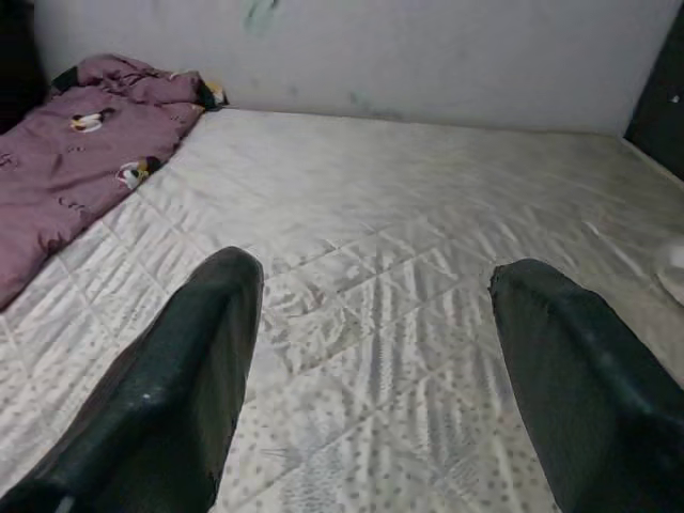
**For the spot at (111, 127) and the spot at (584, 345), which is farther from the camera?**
The spot at (111, 127)

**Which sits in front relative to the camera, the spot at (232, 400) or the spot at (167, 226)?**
The spot at (232, 400)

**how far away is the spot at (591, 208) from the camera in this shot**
Around 38.4 inches

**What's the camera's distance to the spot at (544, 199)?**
Around 39.2 inches

